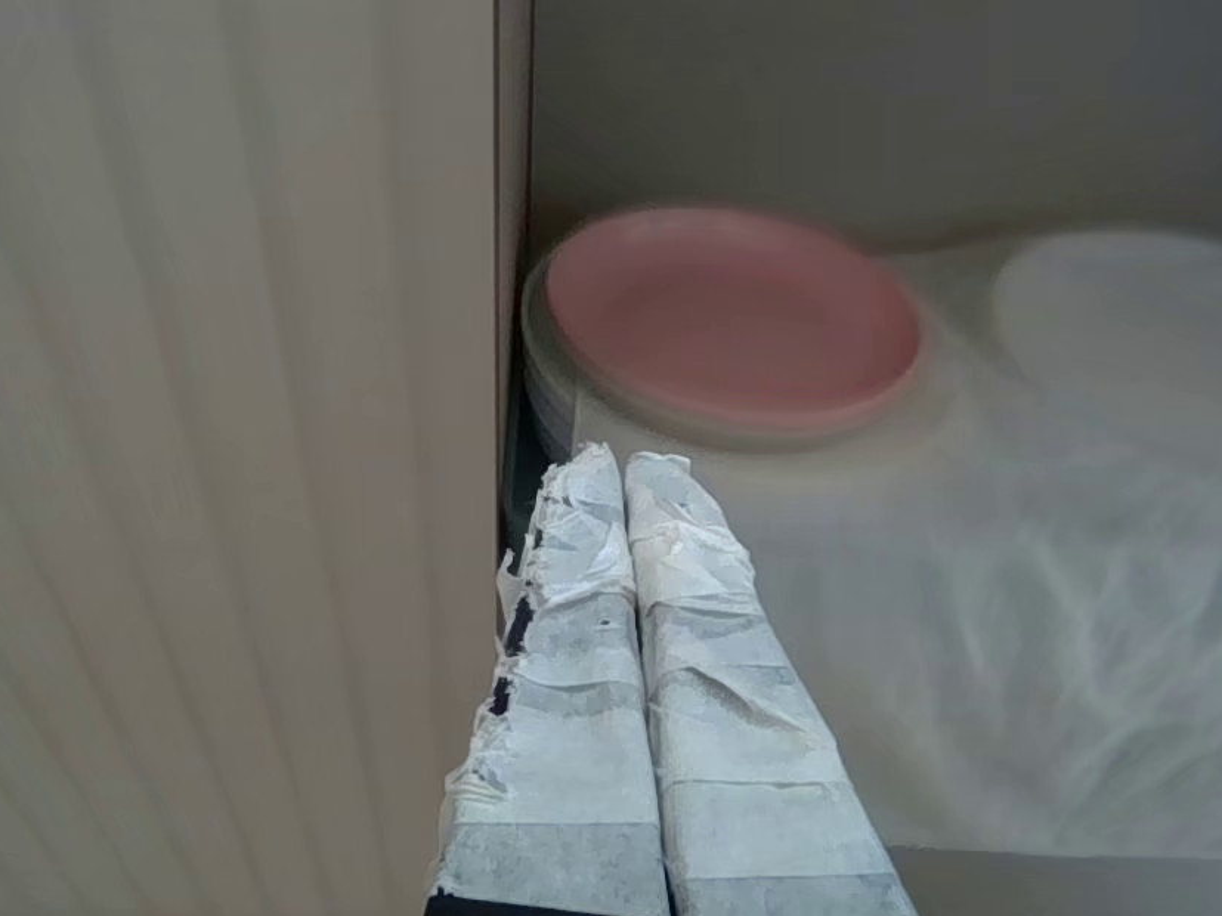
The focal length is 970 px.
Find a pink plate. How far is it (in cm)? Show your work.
Pixel: (733, 319)
Edges: (547, 278), (915, 359)
Apparent size = √((915 − 547)² + (359 − 278)²) = 377 px
Real size ≈ 18.7 cm
Distance = focal length × real size ÷ apparent size = 970 × 18.7 ÷ 377 = 48.1 cm
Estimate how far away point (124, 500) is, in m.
0.38
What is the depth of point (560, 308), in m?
0.48
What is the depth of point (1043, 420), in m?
0.48
